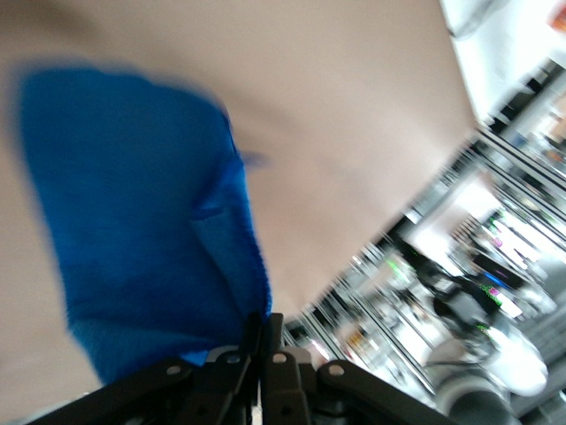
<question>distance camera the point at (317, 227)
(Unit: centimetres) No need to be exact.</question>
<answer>about 106 cm</answer>
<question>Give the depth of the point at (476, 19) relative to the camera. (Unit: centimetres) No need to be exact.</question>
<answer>about 76 cm</answer>
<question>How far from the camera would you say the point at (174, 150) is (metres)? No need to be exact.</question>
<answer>about 0.20 m</answer>
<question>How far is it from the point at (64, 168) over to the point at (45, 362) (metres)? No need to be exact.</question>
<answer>about 0.68 m</answer>
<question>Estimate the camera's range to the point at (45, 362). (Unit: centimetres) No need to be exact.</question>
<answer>about 67 cm</answer>
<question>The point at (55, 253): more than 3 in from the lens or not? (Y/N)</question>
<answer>Y</answer>
